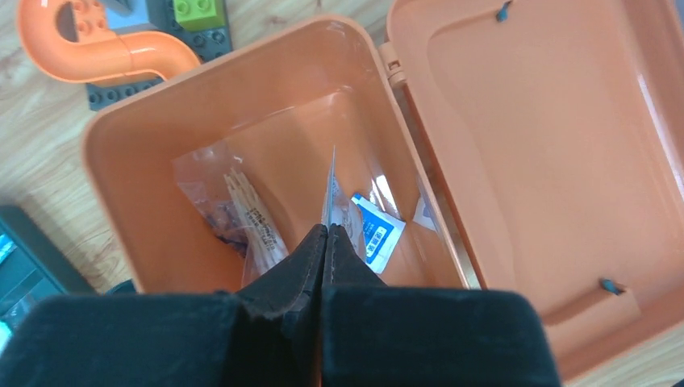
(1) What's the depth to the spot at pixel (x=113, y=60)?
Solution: 26.8 cm.
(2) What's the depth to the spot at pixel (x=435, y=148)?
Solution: 16.8 cm.
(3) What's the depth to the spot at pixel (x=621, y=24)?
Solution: 20.1 cm.
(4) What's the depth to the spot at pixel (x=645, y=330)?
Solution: 18.7 cm.
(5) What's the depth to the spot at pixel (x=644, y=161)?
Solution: 20.4 cm.
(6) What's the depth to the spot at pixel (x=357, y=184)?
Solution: 28.8 cm.
